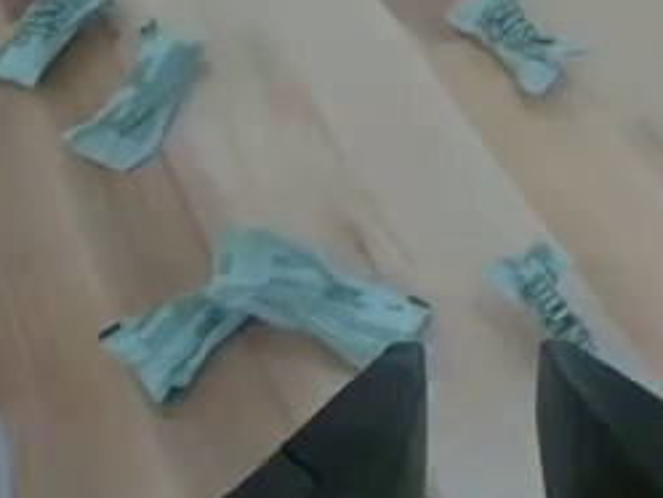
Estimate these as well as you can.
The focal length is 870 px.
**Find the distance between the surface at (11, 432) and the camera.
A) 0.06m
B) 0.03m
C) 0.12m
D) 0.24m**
D) 0.24m

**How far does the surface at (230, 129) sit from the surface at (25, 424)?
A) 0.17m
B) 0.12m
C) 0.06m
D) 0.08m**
B) 0.12m

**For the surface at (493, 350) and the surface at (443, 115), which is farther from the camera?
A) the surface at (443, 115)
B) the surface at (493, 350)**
A) the surface at (443, 115)

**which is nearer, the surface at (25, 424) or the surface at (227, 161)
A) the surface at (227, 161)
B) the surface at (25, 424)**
B) the surface at (25, 424)

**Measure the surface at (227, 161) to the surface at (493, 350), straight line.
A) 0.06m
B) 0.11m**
B) 0.11m

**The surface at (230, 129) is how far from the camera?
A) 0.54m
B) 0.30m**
B) 0.30m

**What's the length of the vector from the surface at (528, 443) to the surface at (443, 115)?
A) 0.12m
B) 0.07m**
A) 0.12m

